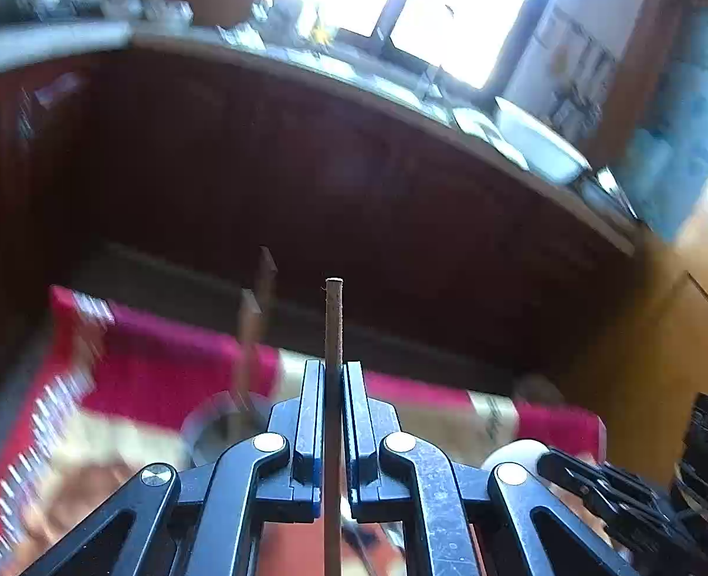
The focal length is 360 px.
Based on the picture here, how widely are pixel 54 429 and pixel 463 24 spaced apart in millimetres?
1684

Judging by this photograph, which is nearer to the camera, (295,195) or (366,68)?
(295,195)

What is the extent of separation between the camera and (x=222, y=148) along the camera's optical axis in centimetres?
86.9

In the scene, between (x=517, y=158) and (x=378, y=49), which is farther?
(x=378, y=49)

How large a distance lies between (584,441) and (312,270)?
88.3 cm

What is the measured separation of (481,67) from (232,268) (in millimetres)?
1271

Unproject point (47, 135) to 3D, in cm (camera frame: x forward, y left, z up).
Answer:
(53.6, 67.6, 34.5)

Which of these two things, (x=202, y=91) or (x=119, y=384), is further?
(x=202, y=91)

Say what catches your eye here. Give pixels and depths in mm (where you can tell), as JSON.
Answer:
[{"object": "thin brown wooden chopstick", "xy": [333, 327]}, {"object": "steel cup", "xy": [217, 425], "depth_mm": 225}]

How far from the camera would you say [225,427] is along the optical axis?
22.7 centimetres

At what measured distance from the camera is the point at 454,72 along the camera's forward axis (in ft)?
4.157

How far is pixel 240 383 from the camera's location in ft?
0.786

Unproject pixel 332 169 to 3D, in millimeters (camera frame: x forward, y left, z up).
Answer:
(920, 53, 311)

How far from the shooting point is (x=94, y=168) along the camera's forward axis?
2.713 ft

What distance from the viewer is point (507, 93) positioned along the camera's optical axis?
4.145ft

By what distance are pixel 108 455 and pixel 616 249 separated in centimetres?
141.8

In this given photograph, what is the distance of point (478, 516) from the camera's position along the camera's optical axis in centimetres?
6.9

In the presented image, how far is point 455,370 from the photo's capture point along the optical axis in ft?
4.430
